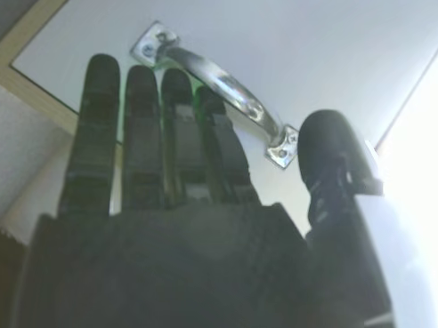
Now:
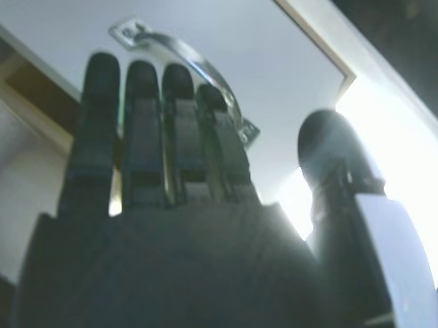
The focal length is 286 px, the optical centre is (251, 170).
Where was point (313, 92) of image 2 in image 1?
[420, 34]
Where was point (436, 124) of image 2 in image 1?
out of view
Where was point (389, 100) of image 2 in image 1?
out of view
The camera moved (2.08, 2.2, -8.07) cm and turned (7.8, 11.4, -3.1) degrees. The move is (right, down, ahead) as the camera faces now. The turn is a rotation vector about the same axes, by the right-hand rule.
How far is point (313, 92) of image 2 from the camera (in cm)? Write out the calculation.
Same point in image 1: (420, 34)
Lens distortion: too large to triangulate
Depth by eye ≈ 35.0 cm
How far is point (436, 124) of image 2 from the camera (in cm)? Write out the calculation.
Same point in image 1: out of view, so can't triangulate
Depth by eye ≈ 73.8 cm
